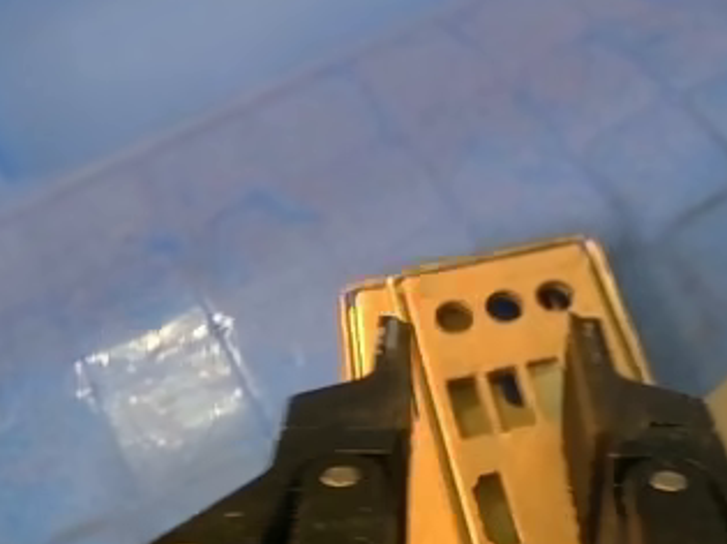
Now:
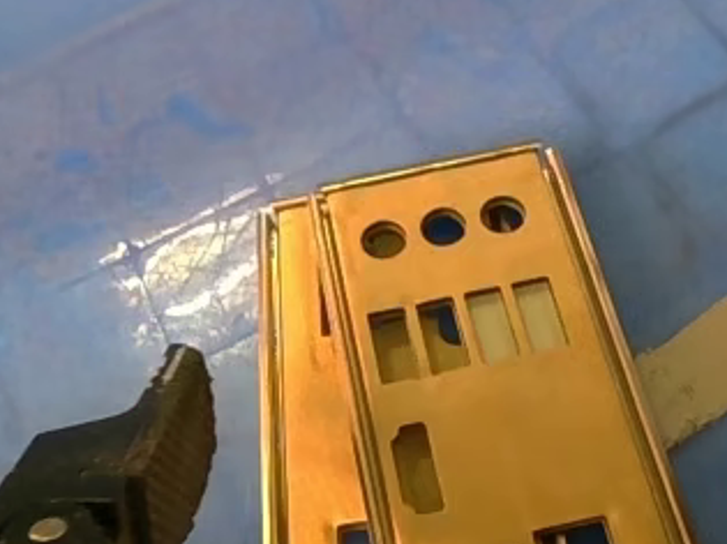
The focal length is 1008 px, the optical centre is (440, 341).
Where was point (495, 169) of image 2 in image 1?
[545, 257]
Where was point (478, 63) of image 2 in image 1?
[520, 165]
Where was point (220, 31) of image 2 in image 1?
[289, 133]
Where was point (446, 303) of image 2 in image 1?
[510, 371]
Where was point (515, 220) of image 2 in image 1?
[565, 300]
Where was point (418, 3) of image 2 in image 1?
[464, 112]
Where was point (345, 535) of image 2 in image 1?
out of view
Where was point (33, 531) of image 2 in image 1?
on the gripper
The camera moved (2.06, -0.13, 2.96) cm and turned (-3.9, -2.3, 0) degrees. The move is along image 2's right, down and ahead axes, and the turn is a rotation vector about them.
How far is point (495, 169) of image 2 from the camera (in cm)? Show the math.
In image 1: (545, 257)
Lens distortion: small
Corrected for the turn = (545, 257) rotated by (3.9, 2.3, 0) degrees = (587, 187)
Disparity in x = 587 - 495 = 92 px
Pixels from centre = 587 - 440 = 147 px
Depth = (focal length · move right - pixels from centre · move ahead) / disparity = (1008 · 2.06 - 147 · 2.96) / 92 = (2076.48 - 435.12) / 92 = 1641.36 / 92 = 17.8 cm
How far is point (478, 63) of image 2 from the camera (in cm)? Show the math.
In image 1: (520, 165)
Lens distortion: small
Corrected for the turn = (520, 165) rotated by (3.9, 2.3, 0) degrees = (562, 92)
Disparity in x = 562 - 478 = 84 px
Pixels from centre = 562 - 440 = 122 px
Depth = (focal length · move right - pixels from centre · move ahead) / disparity = (1008 · 2.06 - 122 · 2.96) / 84 = (2076.48 - 361.12) / 84 = 1715.36 / 84 = 20.4 cm
